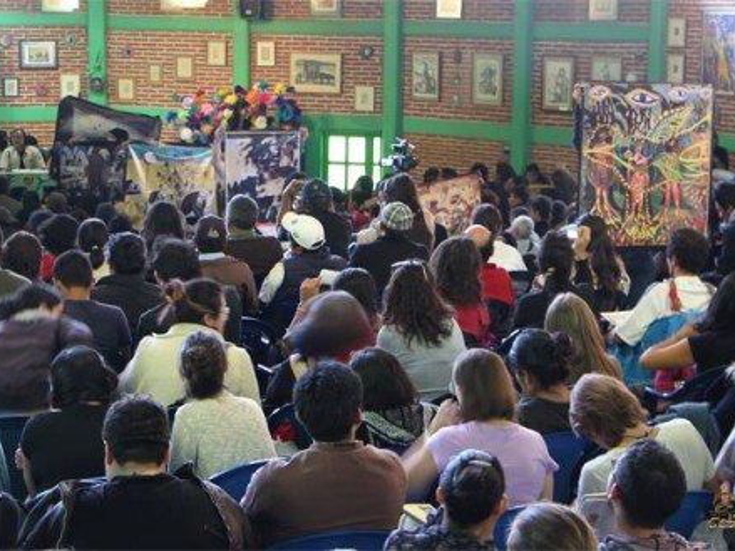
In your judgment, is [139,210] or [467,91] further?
[467,91]

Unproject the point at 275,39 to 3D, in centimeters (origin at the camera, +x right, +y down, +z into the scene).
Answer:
(-127, -326, 2106)

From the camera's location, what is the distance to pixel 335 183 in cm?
2076

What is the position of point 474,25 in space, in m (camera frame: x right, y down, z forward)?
(1.34, -3.13, 19.22)

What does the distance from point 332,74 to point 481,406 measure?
51.6 ft

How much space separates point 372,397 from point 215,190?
8.15 metres

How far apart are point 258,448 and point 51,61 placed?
56.2 ft

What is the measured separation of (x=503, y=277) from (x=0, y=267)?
2750 millimetres

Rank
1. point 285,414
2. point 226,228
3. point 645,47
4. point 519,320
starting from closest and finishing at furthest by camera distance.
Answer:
point 285,414
point 519,320
point 226,228
point 645,47

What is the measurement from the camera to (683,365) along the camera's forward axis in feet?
22.2

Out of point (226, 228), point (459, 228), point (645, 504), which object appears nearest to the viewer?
point (645, 504)

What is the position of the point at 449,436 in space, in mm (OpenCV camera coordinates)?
(279, 548, 5214)

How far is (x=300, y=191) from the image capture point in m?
10.5

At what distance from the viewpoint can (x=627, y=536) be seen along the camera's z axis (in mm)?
4269

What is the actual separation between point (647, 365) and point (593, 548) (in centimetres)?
316

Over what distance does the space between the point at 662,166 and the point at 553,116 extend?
7.76 metres

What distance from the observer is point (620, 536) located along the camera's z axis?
4273 mm

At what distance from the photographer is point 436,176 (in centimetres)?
1487

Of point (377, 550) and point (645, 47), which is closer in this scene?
point (377, 550)

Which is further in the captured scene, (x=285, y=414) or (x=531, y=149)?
(x=531, y=149)

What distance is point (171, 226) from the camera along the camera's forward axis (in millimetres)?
9360

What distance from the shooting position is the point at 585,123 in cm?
1053

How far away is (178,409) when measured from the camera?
216 inches
